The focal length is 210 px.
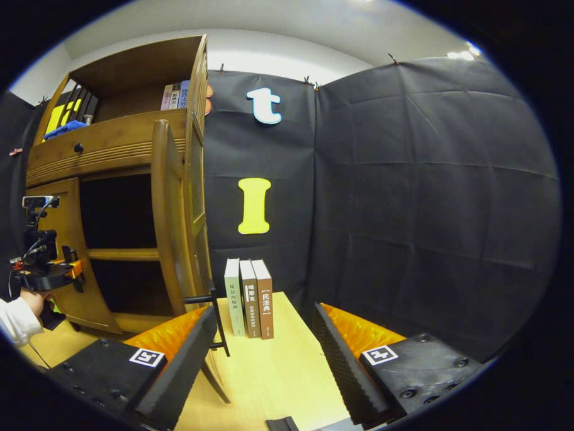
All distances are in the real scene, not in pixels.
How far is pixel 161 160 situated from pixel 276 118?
41.11 inches

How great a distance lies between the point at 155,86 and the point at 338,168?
1.03m

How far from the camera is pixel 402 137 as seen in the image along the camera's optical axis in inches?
28.53

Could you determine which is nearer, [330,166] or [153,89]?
[153,89]

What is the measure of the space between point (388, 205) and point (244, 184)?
2.282ft

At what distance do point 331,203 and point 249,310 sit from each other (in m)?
0.76

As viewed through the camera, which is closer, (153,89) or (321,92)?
(153,89)

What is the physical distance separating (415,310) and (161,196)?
974mm

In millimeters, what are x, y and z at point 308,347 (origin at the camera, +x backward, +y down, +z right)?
(-510, 469, 84)

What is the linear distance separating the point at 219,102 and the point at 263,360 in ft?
4.22

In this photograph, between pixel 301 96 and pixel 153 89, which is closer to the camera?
pixel 153 89

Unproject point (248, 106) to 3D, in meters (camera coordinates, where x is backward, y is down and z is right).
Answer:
(-0.952, -0.682, -0.191)

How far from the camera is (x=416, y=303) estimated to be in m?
0.66

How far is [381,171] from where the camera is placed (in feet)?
2.74

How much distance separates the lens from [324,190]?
1116 millimetres

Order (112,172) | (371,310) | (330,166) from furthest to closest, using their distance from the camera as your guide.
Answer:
(330,166)
(371,310)
(112,172)

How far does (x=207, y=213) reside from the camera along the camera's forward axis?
91.7cm

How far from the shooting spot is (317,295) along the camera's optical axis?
1166 mm

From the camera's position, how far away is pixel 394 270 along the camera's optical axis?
2.556ft

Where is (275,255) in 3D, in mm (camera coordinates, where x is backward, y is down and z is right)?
(-1118, 256, -59)

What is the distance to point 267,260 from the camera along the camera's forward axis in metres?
1.10

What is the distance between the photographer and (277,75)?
102.3 cm

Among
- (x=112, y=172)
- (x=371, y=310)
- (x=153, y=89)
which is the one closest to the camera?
(x=112, y=172)
